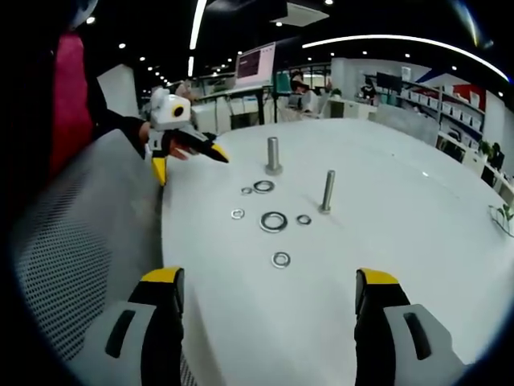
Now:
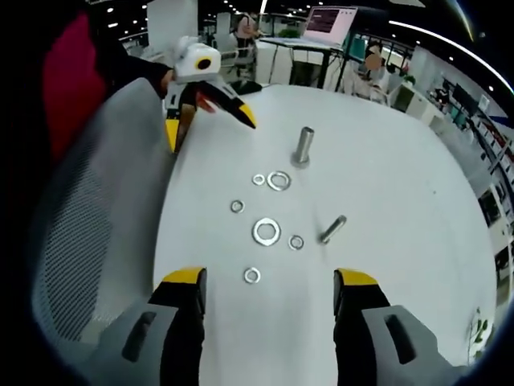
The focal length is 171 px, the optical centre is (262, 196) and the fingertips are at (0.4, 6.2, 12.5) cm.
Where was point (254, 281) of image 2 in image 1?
[284, 265]
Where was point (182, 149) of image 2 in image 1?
[167, 190]
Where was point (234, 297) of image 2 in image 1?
[268, 285]
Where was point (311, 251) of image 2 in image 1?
[319, 222]
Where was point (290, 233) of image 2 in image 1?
[294, 215]
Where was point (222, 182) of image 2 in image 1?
[215, 202]
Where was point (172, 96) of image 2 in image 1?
[154, 141]
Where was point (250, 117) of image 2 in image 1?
[222, 153]
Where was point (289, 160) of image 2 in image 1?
[265, 171]
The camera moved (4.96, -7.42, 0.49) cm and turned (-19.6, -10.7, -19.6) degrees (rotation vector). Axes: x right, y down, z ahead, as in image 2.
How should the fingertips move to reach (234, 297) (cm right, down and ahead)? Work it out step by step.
In image 1: (268, 285)
Lens distortion: too large to triangulate
Depth ≈ 16.0 cm
Right of the camera ≈ -3.0 cm
Down from the camera ≈ 11.0 cm
Offset = (right, down, depth) - fingertips = (-3.0, 11.0, 16.0) - (0.4, 6.2, 12.5) = (-3.4, 4.8, 3.5) cm
Would the fingertips close on that exact spot? no
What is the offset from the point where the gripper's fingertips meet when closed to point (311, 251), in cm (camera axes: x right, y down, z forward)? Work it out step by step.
In image 1: (319, 222)
Lens distortion: small
Corrected for the turn = (319, 222) rotated by (19.6, 10.7, 19.6) degrees = (353, 188)
Disparity in y = 188 - 251 = -63 px
Pixels from centre = 188 - 196 = -8 px
Depth = (focal length × move down - pixels from centre × move ahead) / disparity = (171 × (-7.42) - (-8) × 0.49) / (-63) = (-1268.82 - (-3.92)) / (-63) = -1264.9 / (-63) = 20.1 cm
Right of the camera ≈ 6.1 cm
Down from the camera ≈ 6.9 cm
Offset = (right, down, depth) - fingertips = (6.1, 6.9, 20.1) - (0.4, 6.2, 12.5) = (5.7, 0.7, 7.6) cm
Would the fingertips close on that exact spot? no
